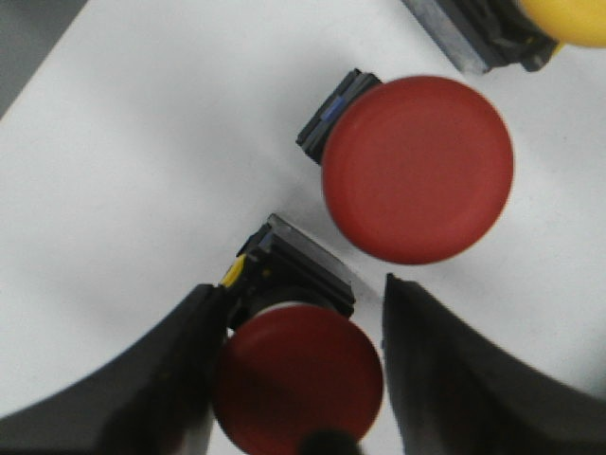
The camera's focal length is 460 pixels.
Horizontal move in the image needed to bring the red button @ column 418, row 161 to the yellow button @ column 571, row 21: right.
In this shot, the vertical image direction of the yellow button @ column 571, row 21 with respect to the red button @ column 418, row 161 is up.
